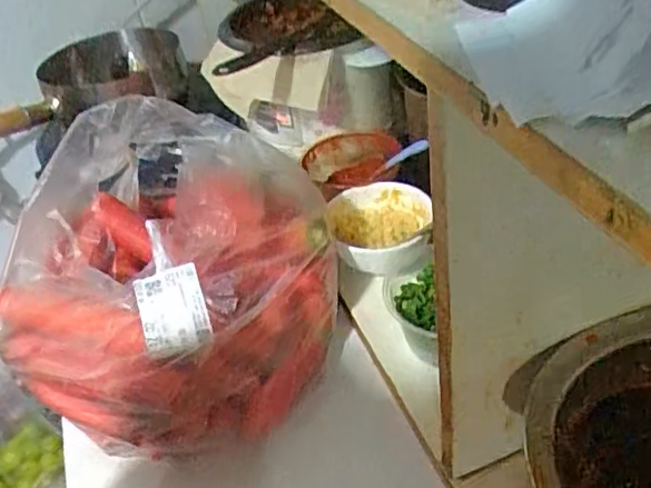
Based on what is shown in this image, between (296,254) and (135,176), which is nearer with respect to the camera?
(296,254)

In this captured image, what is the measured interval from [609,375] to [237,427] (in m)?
0.291

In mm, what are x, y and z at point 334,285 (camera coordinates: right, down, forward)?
(8, 38, 610)

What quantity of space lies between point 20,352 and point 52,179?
0.201 metres

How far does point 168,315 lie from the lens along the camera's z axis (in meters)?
0.510

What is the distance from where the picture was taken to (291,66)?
0.653 m

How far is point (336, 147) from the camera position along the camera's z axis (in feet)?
2.542

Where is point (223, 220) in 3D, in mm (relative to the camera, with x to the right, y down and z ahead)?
(-81, -19, 525)

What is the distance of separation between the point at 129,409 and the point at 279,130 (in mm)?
383

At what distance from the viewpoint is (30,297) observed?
1.857ft

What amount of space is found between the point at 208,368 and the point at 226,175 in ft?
0.659

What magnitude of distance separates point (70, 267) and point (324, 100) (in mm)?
297

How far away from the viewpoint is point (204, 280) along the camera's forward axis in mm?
526

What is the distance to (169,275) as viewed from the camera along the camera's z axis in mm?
523

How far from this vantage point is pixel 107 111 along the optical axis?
0.648m

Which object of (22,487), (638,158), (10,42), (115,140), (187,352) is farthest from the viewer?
(22,487)

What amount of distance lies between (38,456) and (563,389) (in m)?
0.864

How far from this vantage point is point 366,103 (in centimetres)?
78.6

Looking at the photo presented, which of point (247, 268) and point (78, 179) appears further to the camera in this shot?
point (78, 179)

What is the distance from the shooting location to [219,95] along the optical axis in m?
0.739

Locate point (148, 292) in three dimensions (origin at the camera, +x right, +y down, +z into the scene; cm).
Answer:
(-13.8, 3.8, 51.7)

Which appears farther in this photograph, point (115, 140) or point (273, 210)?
point (115, 140)

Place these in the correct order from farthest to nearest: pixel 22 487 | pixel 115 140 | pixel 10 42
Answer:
pixel 22 487 → pixel 10 42 → pixel 115 140
